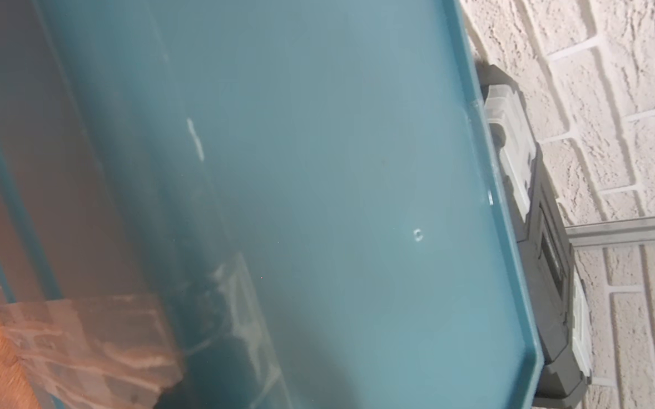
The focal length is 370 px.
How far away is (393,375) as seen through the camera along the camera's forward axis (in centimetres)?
11.8

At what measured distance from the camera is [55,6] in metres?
0.054

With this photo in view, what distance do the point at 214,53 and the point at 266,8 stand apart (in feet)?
0.079

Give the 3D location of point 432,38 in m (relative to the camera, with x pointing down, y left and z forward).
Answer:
(-0.066, -0.042, 0.176)

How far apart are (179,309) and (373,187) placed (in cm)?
7.8

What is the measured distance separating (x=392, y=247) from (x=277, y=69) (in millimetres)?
64

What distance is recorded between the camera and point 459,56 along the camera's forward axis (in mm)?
191

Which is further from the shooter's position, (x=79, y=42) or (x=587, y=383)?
(x=587, y=383)

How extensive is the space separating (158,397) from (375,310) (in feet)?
0.217

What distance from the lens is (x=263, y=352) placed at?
65mm

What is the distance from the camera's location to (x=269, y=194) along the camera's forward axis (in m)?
0.088

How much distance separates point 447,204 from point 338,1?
0.276 feet

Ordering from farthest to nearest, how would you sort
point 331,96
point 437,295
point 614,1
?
point 614,1, point 437,295, point 331,96

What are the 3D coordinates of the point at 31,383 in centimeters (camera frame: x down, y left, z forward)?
(10.2, 17.9, 19.0)

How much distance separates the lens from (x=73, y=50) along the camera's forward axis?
55 mm

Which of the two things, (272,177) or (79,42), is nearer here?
(79,42)

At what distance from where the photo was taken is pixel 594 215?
2.699 ft

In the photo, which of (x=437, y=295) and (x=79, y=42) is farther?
(x=437, y=295)

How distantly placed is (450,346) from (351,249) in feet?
0.210

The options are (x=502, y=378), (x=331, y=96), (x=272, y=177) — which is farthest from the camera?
(x=502, y=378)

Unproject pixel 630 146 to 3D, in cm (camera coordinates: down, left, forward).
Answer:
(-7.6, -42.7, 65.3)

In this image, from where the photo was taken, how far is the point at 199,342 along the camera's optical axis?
0.192 feet

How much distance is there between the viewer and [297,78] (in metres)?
0.102
